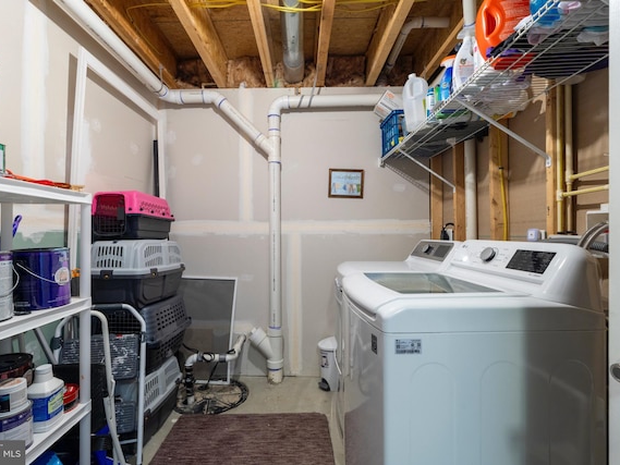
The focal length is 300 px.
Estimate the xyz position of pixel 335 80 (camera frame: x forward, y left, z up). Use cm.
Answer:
(264, -21, 133)

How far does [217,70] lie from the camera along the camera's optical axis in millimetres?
2299

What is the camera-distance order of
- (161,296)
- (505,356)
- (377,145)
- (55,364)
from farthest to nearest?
(377,145), (161,296), (55,364), (505,356)

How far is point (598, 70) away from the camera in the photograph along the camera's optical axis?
124 cm

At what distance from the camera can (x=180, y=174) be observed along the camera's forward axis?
255 centimetres

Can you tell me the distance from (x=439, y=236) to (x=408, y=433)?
190 cm

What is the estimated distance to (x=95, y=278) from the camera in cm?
162

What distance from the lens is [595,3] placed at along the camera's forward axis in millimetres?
853

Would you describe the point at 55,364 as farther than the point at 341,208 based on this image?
No

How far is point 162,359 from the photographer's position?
5.89ft

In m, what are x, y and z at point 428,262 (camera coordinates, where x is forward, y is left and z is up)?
(1.78, -0.68, -0.18)

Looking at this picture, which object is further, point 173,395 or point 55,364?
point 173,395

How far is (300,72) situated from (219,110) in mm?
739

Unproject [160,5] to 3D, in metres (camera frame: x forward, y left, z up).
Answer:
(1.98, 1.00, 1.51)

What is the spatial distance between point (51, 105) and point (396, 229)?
7.91 ft

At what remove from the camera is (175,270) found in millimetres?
1951

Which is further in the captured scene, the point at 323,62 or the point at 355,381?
the point at 323,62

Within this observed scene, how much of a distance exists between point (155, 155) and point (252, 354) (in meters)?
1.86

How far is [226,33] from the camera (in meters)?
2.30

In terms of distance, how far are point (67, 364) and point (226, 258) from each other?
4.39ft

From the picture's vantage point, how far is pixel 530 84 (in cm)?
130

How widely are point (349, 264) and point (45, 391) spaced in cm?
155

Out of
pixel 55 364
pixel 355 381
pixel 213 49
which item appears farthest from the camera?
pixel 213 49
